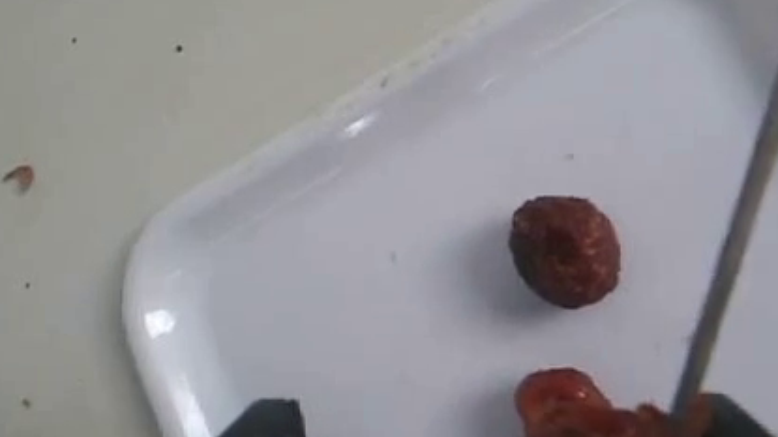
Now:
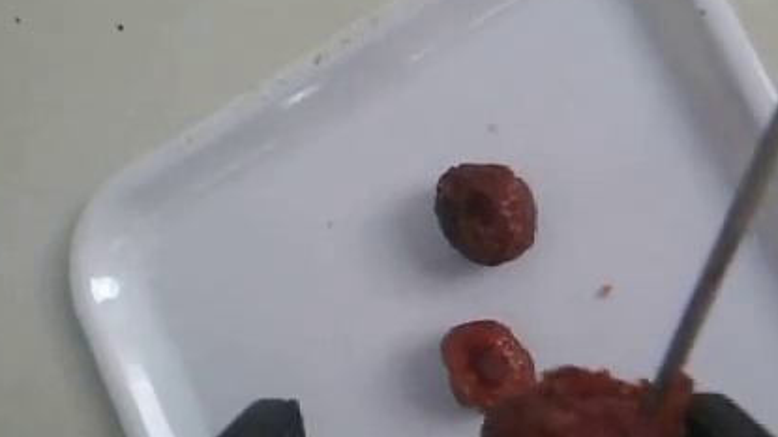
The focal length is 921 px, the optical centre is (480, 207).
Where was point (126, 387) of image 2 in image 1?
[179, 426]
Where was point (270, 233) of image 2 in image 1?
[331, 267]
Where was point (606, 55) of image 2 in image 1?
[698, 80]
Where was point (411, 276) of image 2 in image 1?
[481, 316]
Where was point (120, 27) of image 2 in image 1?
[179, 48]
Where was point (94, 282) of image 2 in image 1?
[148, 315]
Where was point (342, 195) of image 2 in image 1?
[407, 228]
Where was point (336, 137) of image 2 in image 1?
[402, 166]
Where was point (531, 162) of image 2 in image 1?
[614, 195]
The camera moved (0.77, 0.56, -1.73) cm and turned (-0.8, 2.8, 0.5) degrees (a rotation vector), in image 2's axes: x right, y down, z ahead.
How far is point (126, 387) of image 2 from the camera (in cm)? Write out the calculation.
In image 1: (179, 426)
Lens distortion: small
With the camera's turn undone = (179, 426) rotated by (0.8, -2.8, -0.5) degrees = (131, 419)
Parallax in y = 419 - 387 = 32 px
Pixels from centre = 419 - 207 = 212 px
Depth = (focal length * move down - pixels from centre * move ahead) / parallax = (921 * 0.56 - 212 * (-1.73)) / 32 = (515.76 - (-366.76)) / 32 = 882.52 / 32 = 27.6 cm
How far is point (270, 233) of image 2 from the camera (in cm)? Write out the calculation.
In image 1: (331, 267)
Lens distortion: small
With the camera's turn undone = (331, 267) rotated by (0.8, -2.8, -0.5) degrees = (285, 256)
Parallax in y = 256 - 233 = 23 px
Pixels from centre = 256 - 207 = 49 px
Depth = (focal length * move down - pixels from centre * move ahead) / parallax = (921 * 0.56 - 49 * (-1.73)) / 23 = (515.76 - (-84.77)) / 23 = 600.53 / 23 = 26.1 cm
